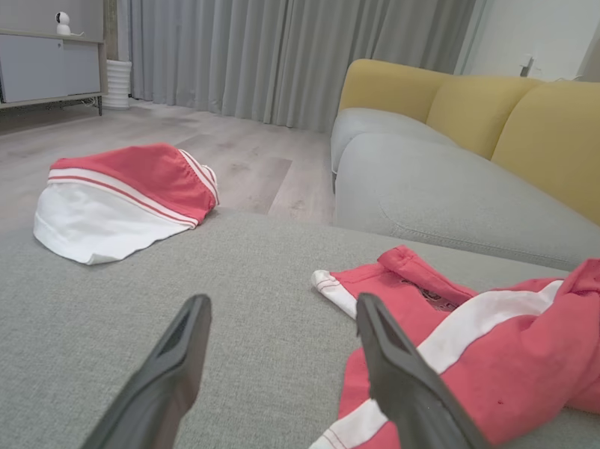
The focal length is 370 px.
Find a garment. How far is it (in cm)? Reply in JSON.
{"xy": [129, 195], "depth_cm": 38.4}
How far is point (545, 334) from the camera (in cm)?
22.0
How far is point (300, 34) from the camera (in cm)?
323.4
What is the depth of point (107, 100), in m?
2.876
